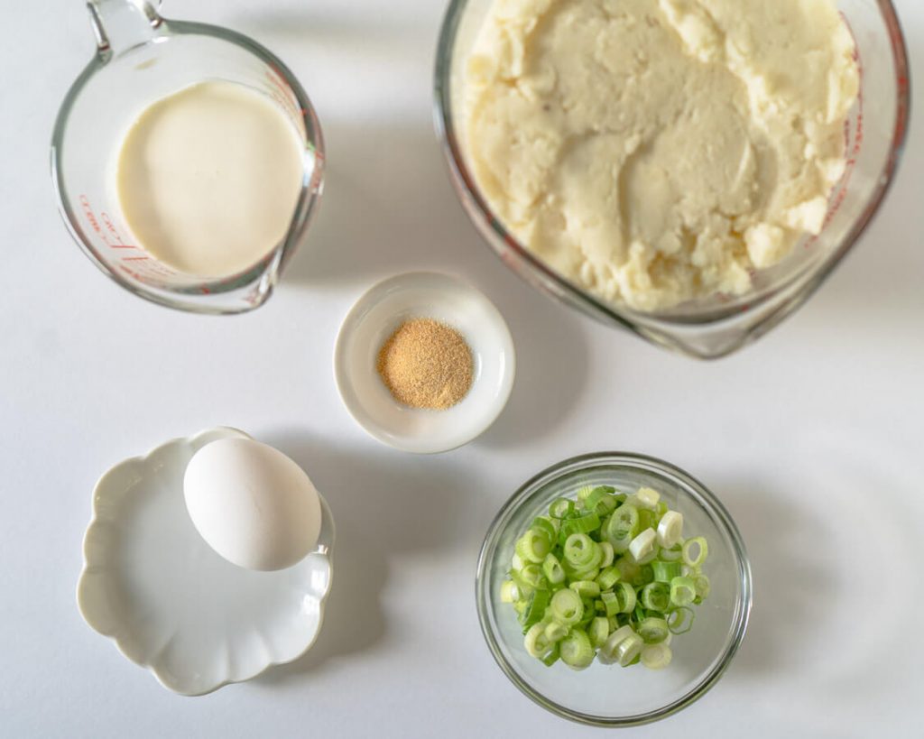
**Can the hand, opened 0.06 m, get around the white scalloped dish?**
Nope.

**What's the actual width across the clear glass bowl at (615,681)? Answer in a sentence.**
In reality, the clear glass bowl at (615,681) is 0.108 m wide.

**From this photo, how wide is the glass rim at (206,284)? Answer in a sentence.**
The span of the glass rim at (206,284) from edge to edge is 0.096 m.

